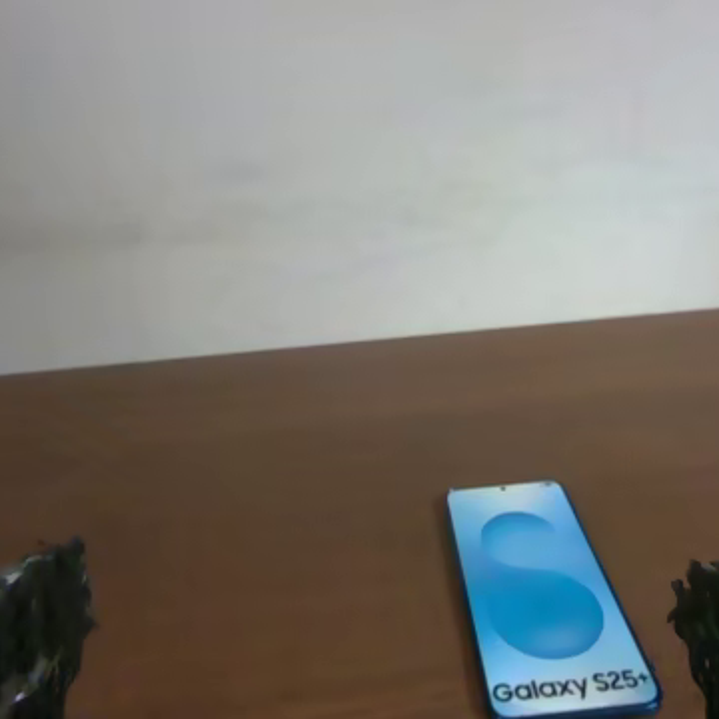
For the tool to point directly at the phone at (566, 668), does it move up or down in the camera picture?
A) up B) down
B
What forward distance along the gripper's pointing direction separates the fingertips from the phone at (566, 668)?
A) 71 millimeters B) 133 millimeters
B
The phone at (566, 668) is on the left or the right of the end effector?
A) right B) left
A
